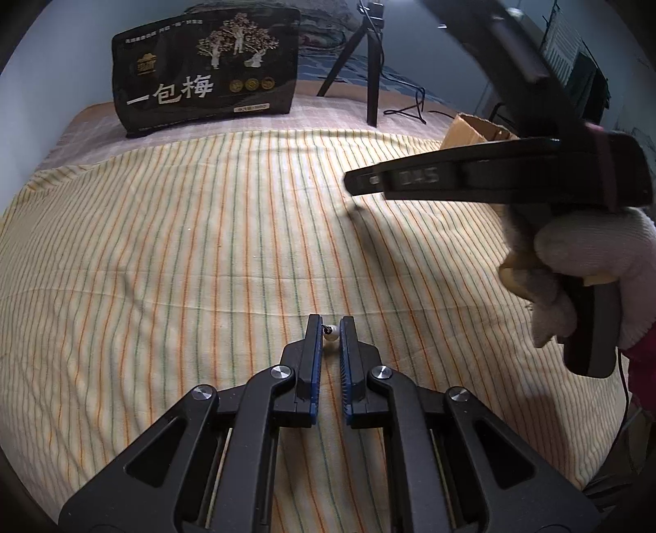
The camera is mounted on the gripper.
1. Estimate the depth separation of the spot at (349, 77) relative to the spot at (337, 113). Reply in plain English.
It's 28.3 centimeters farther away.
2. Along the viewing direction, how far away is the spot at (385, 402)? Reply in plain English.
Looks like 7.0 centimeters.
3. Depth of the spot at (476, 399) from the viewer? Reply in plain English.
Roughly 6.1 centimeters from the viewpoint.
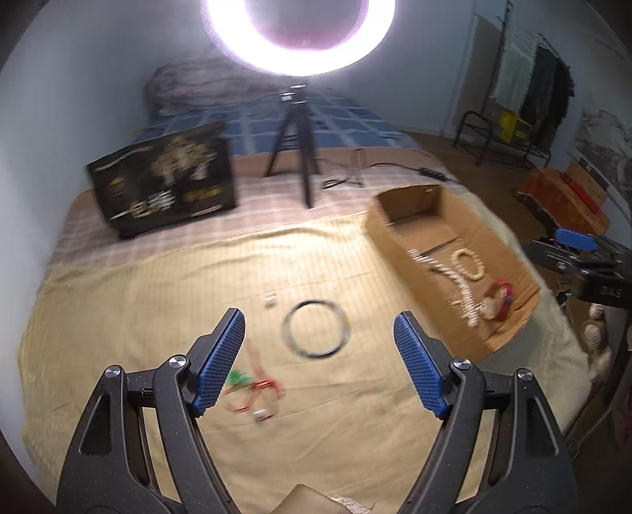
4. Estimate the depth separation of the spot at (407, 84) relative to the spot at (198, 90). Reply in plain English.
It's 70.2 centimeters farther away.
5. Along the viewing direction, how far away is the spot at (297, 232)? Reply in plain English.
Looks like 35.5 centimeters.
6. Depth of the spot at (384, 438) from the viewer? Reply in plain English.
Roughly 18.1 centimeters from the viewpoint.
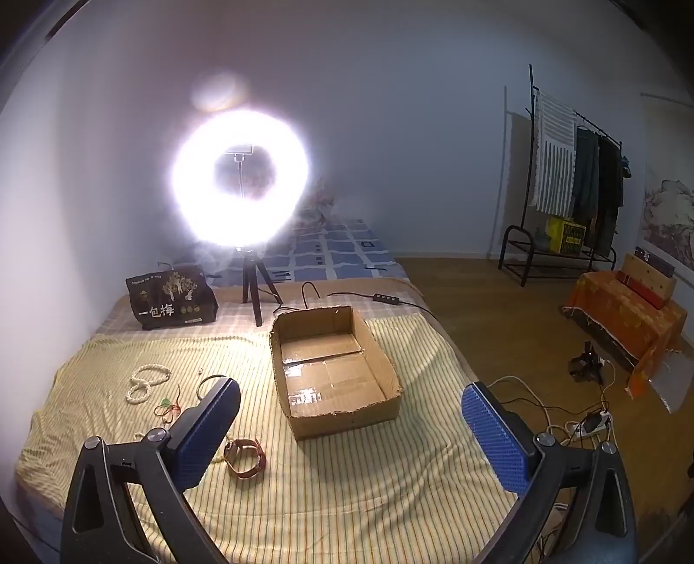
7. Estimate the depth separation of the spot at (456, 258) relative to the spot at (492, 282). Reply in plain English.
It's 41.1 centimeters farther away.
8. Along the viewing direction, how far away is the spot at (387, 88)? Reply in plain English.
Looks like 140.8 centimeters.
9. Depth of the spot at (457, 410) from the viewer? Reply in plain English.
Roughly 39.1 centimeters from the viewpoint.
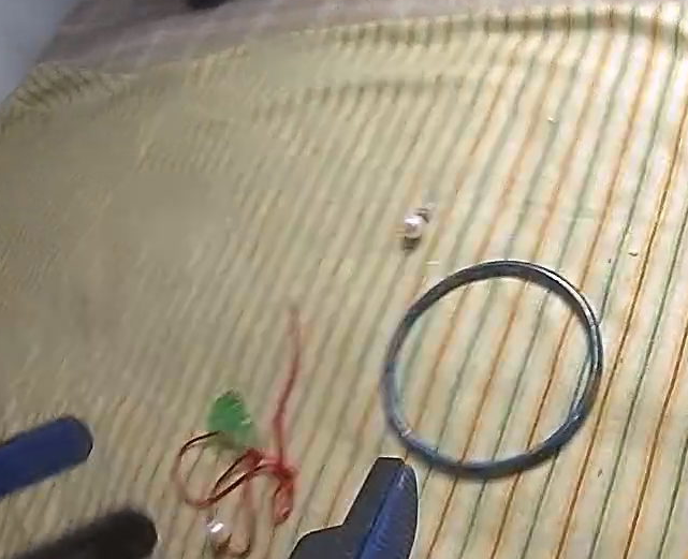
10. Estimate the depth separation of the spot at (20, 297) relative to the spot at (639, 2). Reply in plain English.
It's 11.4 centimeters farther away.
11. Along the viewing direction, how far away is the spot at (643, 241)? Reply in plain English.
Looks like 19.6 centimeters.
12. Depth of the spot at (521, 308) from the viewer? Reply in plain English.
Roughly 20.6 centimeters from the viewpoint.
